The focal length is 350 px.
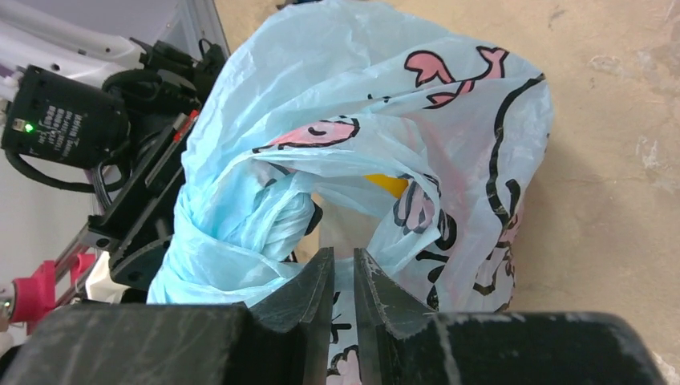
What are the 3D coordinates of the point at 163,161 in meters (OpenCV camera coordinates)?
(-0.097, -0.019, 0.183)

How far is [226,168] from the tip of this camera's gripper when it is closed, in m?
0.063

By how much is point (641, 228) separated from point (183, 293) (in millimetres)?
303

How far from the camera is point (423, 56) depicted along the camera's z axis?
0.164 m

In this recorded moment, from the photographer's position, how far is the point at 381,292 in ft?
0.304

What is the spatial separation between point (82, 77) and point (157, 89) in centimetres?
16.6

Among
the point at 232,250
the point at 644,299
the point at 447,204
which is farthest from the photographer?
the point at 644,299

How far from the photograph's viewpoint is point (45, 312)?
867 millimetres

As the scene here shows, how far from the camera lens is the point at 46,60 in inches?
14.11

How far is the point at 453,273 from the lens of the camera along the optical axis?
17.4cm

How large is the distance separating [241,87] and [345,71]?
0.047 meters

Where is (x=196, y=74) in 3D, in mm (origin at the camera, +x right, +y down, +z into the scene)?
(-227, -185, 522)

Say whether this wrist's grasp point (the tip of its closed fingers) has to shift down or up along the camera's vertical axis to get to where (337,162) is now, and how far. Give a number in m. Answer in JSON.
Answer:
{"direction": "up", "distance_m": 0.039}

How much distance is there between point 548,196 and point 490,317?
29.8 centimetres

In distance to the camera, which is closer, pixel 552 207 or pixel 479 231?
pixel 479 231

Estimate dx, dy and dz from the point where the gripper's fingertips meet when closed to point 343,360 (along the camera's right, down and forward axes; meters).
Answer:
(0.001, 0.049, 0.011)

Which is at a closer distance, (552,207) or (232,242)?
(232,242)

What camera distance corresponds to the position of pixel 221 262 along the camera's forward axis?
0.145 m

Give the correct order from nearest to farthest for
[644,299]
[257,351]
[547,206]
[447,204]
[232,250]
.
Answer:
[257,351] → [232,250] → [447,204] → [644,299] → [547,206]

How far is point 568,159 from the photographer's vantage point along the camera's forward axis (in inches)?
11.10

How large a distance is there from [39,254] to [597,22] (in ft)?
9.037

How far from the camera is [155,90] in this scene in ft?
0.941

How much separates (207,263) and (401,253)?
0.083m

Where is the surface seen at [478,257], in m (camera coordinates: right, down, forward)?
(0.068, 0.031, 0.179)

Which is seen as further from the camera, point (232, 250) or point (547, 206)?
point (547, 206)

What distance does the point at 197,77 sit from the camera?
1.723ft

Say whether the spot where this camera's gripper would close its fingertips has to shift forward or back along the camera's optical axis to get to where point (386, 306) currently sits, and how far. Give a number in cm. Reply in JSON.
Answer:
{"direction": "back", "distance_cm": 6.6}
